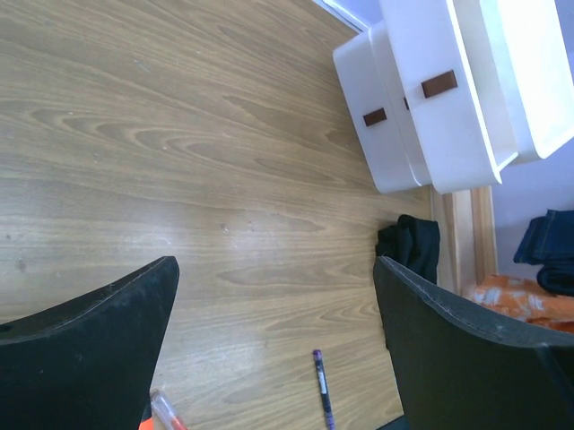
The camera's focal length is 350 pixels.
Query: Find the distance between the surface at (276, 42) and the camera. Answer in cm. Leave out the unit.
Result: 51.5
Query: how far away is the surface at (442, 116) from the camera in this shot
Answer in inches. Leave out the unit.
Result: 16.7
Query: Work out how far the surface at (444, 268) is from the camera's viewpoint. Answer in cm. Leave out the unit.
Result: 73.1
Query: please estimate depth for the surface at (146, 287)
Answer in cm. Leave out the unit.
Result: 11.7
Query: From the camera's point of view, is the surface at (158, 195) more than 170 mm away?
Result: Yes.
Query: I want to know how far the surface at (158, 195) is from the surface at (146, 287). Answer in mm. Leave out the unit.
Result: 269
